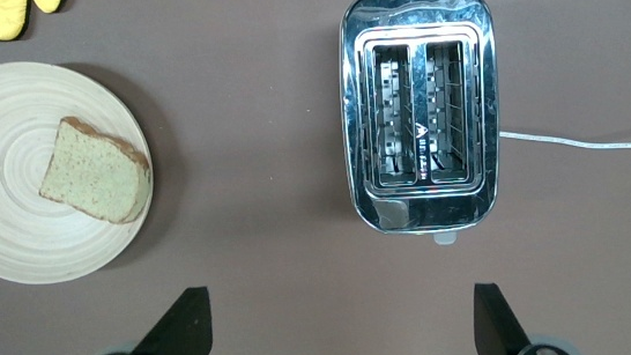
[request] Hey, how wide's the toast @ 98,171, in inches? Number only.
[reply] 5.7
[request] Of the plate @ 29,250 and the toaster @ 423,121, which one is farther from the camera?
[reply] plate
